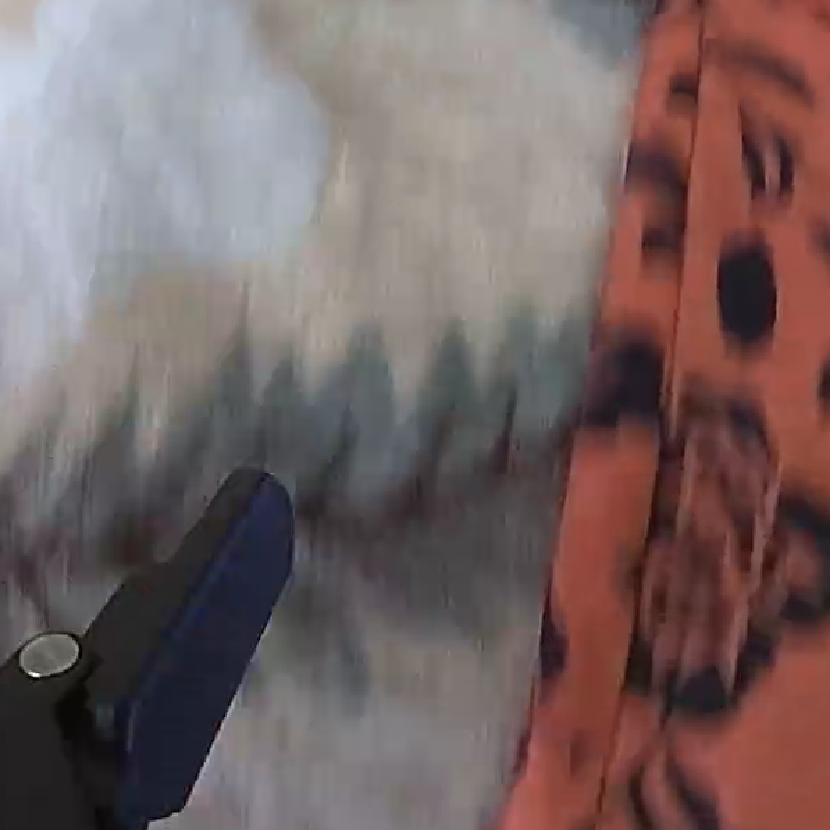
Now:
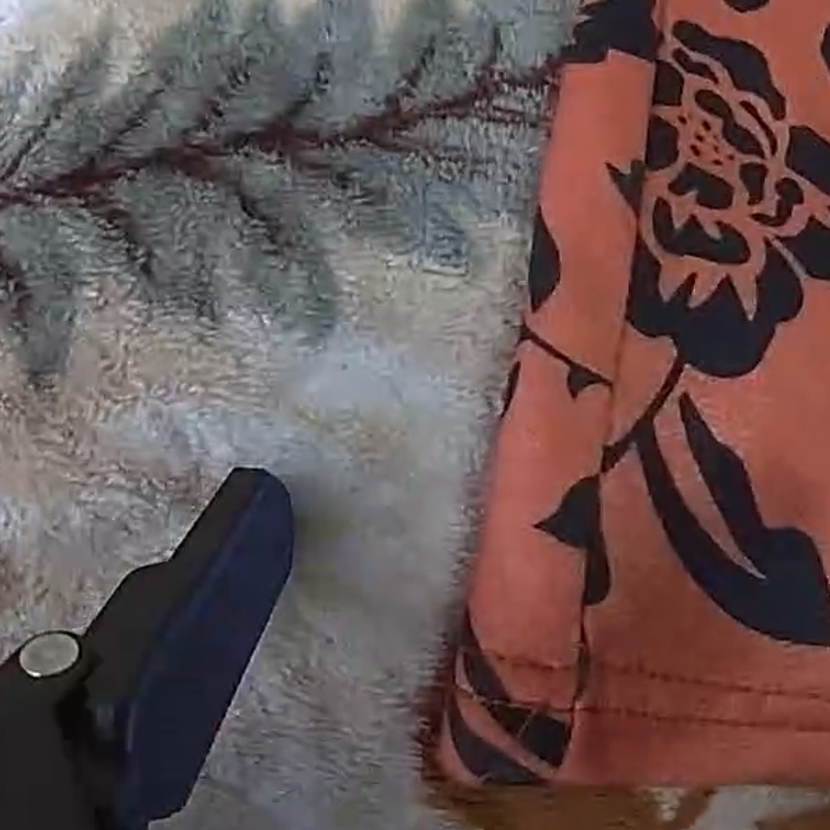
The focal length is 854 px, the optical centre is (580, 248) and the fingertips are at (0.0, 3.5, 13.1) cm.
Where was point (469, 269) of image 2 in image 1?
[484, 647]
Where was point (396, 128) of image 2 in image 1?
[418, 509]
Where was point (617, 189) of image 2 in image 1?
[622, 576]
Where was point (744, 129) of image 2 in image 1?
[738, 492]
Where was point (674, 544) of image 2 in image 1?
out of view
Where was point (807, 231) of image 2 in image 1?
[787, 591]
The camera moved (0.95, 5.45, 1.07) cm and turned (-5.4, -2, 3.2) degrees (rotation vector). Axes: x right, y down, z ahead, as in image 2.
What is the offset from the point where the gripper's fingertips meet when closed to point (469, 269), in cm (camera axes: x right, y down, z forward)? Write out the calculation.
Same point in image 1: (484, 647)
Lens distortion: too large to triangulate
Depth ≈ 13.6 cm
Right of the camera = (x − centre x) × depth ÷ focal length = (469 − 580) × 13.6 ÷ 854 = -1.8 cm
Down from the camera = (y − centre y) × depth ÷ focal length = (269 − 248) × 13.6 ÷ 854 = 0.3 cm
Offset = (right, down, depth) − fingertips = (-1.8, 0.3, 13.6) − (0.0, 3.5, 13.1) = (-1.8, -3.2, 0.5) cm
Would closing now pinch that exact spot? no
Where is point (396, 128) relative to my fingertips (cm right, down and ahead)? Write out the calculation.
Same point in image 1: (418, 509)
Lens distortion: small
Corrected for the turn = (418, 509) rotated by (5.4, 2, -3.2) degrees = (464, 430)
Disparity in y = 430 − 128 = 302 px
Pixels from centre = 430 − 248 = 182 px
Depth = (focal length × move down − pixels from centre × move ahead) ÷ disparity = (854 × 5.45 − 182 × 1.07) ÷ 302 = (4654.3 − 194.74) ÷ 302 = 4459.56 ÷ 302 = 14.8 cm
Right of the camera = (x − centre x) × depth ÷ focal length = (396 − 580) × 14.8 ÷ 854 = -3.2 cm
Down from the camera = (y − centre y) × depth ÷ focal length = (128 − 248) × 14.8 ÷ 854 = -2.1 cm
Offset = (right, down, depth) − fingertips = (-3.2, -2.1, 14.8) − (0.0, 3.5, 13.1) = (-3.2, -5.6, 1.7) cm
Would closing now pinch that exact spot? no
